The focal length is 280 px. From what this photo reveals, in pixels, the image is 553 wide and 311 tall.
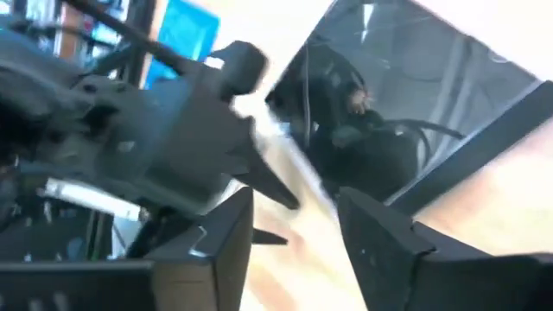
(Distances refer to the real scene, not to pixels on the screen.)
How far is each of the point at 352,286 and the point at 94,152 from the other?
0.170m

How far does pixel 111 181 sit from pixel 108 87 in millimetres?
48

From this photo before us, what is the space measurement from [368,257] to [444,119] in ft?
0.346

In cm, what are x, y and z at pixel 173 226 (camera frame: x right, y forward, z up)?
(-5.6, 15.4, -3.9)

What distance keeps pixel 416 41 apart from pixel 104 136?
180 millimetres

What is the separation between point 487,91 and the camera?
136 mm

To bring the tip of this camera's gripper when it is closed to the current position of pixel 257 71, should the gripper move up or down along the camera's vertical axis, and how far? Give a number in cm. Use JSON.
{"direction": "up", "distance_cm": 7.4}

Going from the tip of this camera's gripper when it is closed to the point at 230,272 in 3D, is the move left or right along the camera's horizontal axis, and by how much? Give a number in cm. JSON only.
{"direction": "left", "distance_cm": 2.2}

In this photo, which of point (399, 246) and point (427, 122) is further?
point (427, 122)

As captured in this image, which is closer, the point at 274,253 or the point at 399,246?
the point at 399,246

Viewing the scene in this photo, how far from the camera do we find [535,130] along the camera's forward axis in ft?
0.405

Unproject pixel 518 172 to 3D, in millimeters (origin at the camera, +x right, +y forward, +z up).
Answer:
(111, 126, -7)

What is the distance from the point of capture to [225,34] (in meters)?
0.303

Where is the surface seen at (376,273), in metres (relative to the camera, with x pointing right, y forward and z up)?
(0.028, 0.077, -0.032)

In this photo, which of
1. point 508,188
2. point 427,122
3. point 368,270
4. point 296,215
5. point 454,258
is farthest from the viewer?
point 296,215

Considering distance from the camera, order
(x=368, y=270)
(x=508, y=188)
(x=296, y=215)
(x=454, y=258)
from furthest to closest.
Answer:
(x=296, y=215) > (x=508, y=188) > (x=368, y=270) > (x=454, y=258)

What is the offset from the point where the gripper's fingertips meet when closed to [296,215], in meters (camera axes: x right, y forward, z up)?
(0.006, 0.108, -0.027)

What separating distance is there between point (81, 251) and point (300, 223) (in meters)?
0.540

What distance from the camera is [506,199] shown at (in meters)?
0.129

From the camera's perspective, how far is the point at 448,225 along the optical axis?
14.5 centimetres

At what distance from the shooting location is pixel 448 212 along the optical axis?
0.145 metres

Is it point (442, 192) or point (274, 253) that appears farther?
point (274, 253)

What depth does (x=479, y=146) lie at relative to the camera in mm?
138

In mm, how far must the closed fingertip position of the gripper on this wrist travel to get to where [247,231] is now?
28

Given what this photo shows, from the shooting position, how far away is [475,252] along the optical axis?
0.196 ft

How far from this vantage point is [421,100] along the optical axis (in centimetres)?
15.8

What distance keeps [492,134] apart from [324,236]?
0.116 meters
